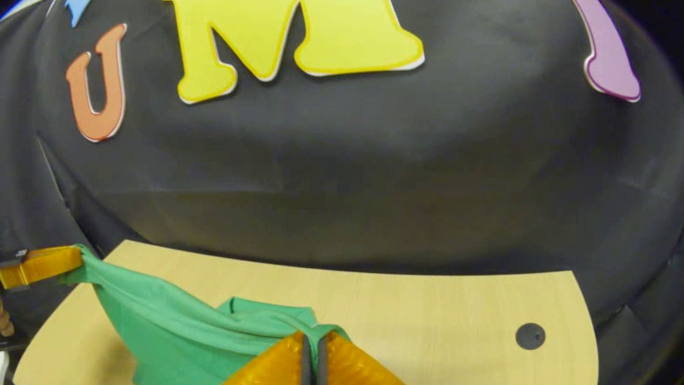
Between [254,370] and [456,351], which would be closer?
[254,370]

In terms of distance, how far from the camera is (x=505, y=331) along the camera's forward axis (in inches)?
11.09

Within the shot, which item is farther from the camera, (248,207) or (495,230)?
(248,207)

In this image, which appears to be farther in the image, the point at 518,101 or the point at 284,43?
the point at 284,43

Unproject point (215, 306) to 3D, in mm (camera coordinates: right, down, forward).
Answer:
(-213, 218, 377)

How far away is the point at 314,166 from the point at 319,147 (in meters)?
0.032

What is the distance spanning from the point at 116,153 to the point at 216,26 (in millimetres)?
379

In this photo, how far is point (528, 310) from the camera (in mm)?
304

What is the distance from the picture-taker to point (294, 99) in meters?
0.313

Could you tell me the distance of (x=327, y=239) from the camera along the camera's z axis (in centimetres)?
42.2

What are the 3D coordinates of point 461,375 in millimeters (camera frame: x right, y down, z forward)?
(163, 251, 234)

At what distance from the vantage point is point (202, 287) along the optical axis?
1.375ft

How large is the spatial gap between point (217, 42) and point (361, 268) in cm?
47.0

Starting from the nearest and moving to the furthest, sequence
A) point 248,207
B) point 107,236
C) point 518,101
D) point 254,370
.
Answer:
point 254,370 → point 518,101 → point 248,207 → point 107,236

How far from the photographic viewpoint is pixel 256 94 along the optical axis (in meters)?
0.319

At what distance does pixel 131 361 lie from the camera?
0.785 feet

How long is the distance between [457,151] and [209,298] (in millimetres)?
469

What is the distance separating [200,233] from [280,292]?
0.221 meters

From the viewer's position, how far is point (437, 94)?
271 mm

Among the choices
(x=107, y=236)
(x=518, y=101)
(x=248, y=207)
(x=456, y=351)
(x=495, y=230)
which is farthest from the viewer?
(x=107, y=236)

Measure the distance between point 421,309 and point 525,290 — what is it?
19.7cm

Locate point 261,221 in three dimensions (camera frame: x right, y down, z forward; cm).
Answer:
(-13.3, 5.3, 42.6)

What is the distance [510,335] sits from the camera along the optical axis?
0.273m
